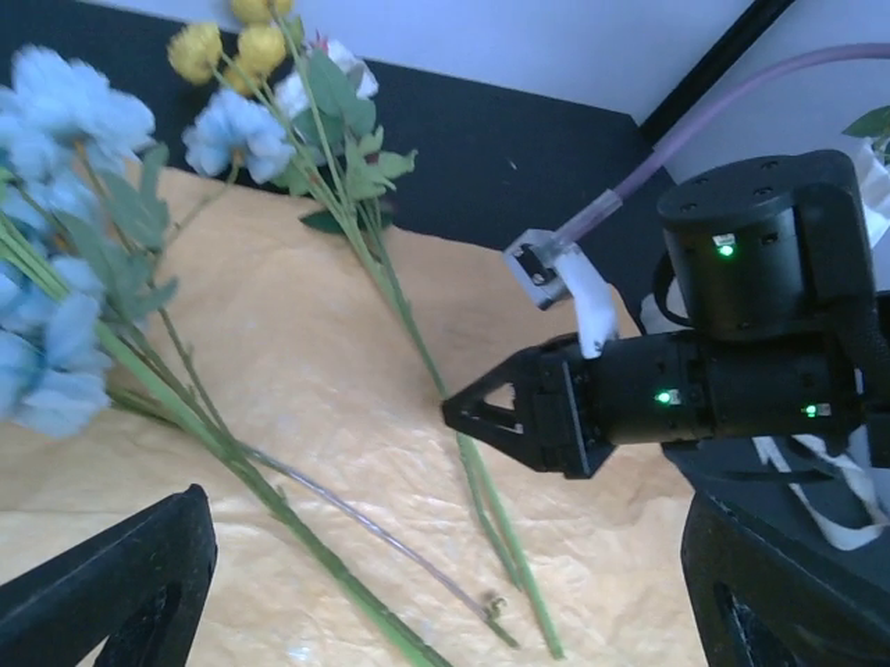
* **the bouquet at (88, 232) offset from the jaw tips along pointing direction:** 21.4 centimeters
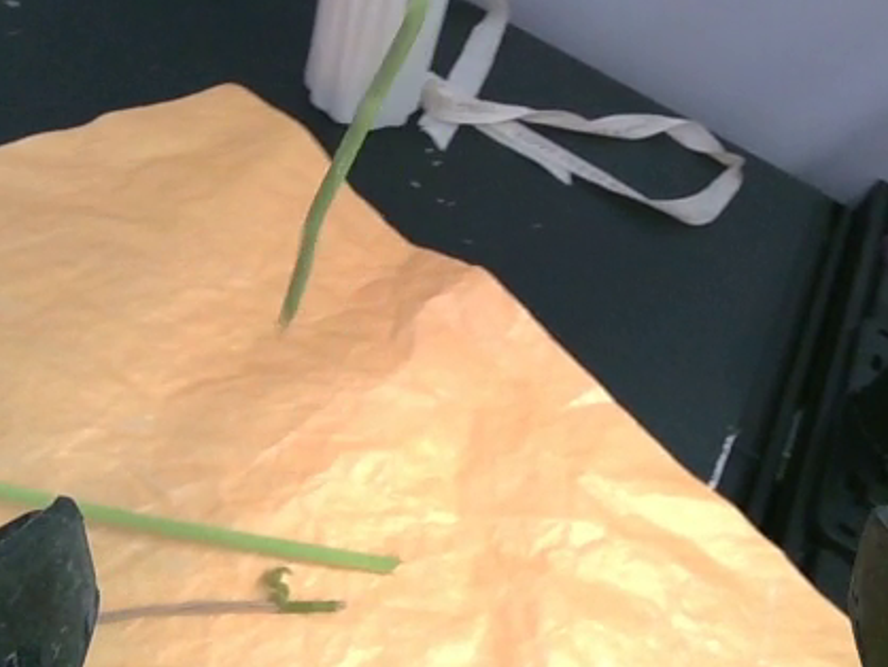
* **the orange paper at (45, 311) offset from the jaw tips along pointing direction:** 28.4 centimeters
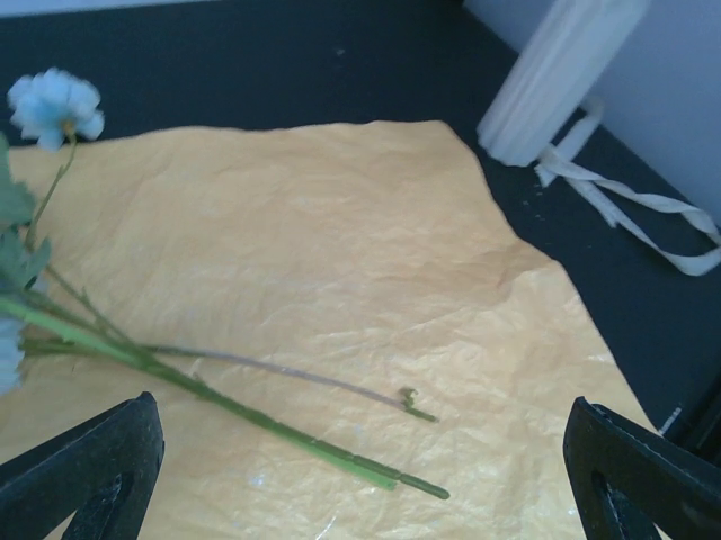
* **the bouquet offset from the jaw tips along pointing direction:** 30.2 centimeters
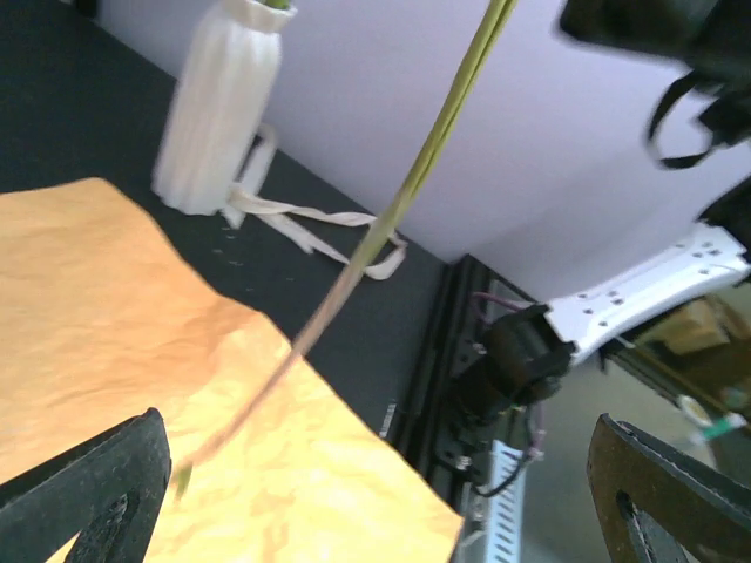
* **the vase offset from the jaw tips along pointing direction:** 38.1 centimeters
